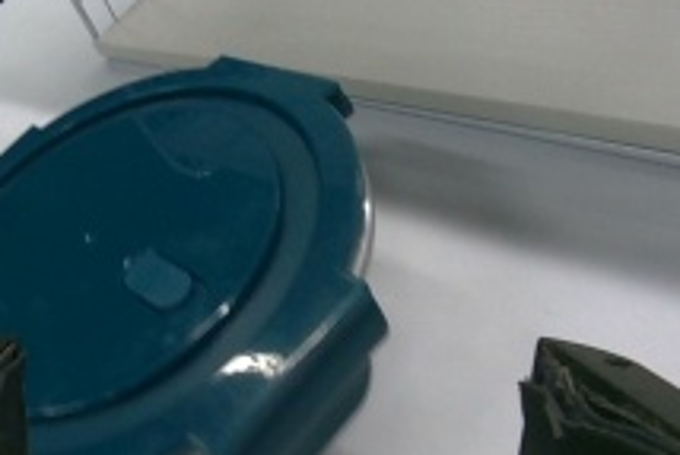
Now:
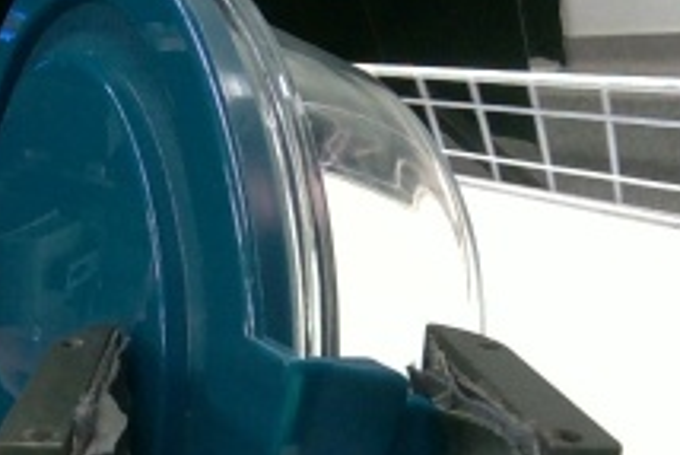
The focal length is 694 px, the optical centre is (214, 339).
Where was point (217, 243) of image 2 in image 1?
moved
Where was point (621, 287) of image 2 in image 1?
out of view
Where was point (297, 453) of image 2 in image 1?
moved
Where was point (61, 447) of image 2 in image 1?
on the gripper
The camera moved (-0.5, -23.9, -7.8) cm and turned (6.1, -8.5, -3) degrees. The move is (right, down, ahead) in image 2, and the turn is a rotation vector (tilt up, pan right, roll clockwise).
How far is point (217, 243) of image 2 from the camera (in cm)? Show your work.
Match in image 1: it moved, so can't triangulate
Depth by eye ≈ 8.3 cm
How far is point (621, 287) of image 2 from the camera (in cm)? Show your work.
Match in image 1: out of view, so can't triangulate
Depth by eye ≈ 45.5 cm
